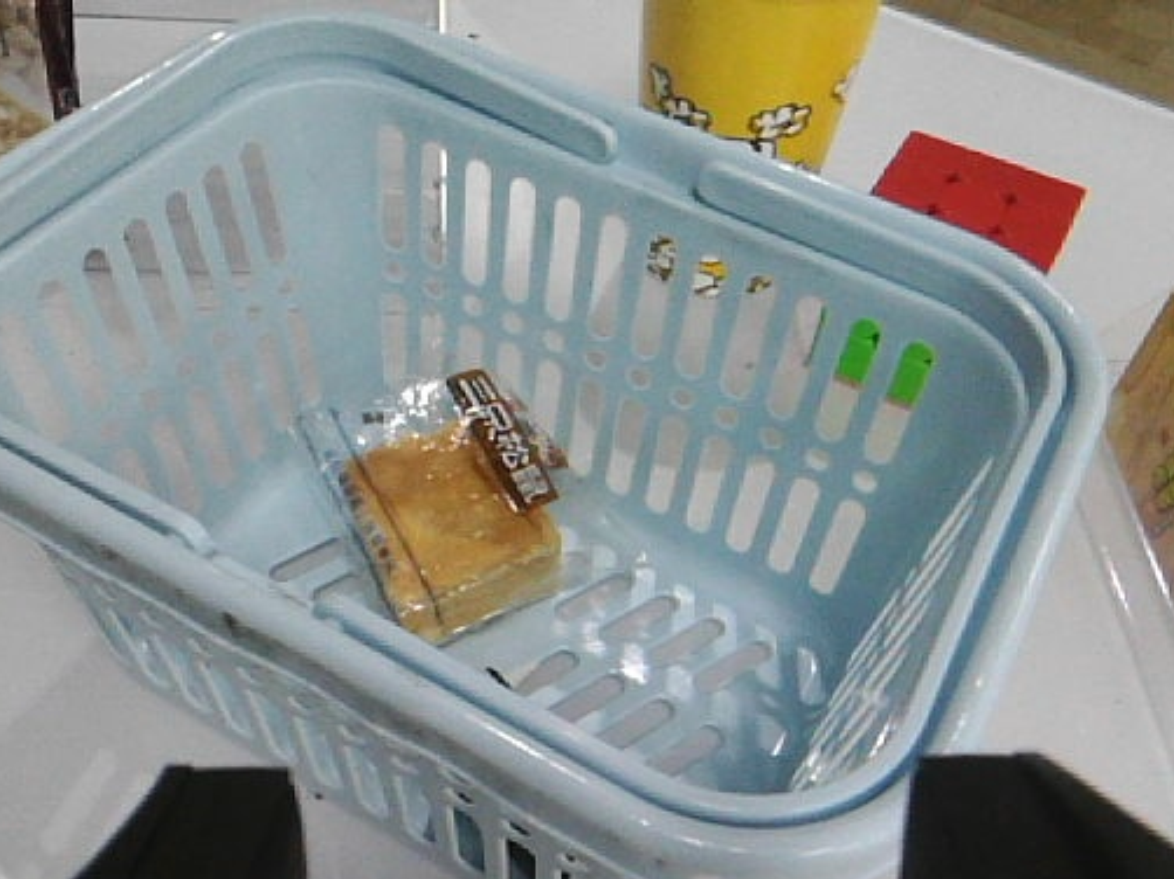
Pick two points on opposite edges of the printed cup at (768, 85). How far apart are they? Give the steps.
Real span ~ 9.6 cm
Edges: (641, 85), (850, 85)
Span in pixels = 850 - 641 = 209 px
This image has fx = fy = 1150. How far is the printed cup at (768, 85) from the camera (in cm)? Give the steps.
Distance = focal length * real span / span in pixels = 1150 * 9.6 / 209 = 52.8 cm
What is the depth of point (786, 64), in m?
0.50
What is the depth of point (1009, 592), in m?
0.28
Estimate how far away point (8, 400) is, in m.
0.35
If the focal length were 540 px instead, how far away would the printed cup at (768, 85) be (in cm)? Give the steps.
Distance = focal length * real span / span in pixels = 540 * 9.6 / 209 = 24.8 cm
